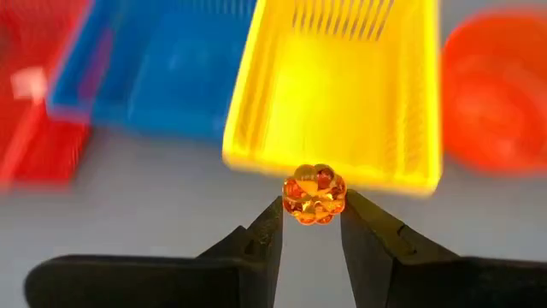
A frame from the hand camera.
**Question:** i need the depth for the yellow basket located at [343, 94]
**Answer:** 0.221 meters

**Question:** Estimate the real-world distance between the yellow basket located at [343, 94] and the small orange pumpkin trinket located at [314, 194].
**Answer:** 0.144 meters

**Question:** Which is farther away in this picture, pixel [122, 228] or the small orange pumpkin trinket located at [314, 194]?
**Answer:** Pixel [122, 228]

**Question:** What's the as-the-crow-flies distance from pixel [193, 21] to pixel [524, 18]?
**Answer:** 0.256 meters

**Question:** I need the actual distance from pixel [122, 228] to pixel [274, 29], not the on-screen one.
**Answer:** 0.180 meters

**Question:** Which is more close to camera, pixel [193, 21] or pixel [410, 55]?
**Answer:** Pixel [410, 55]

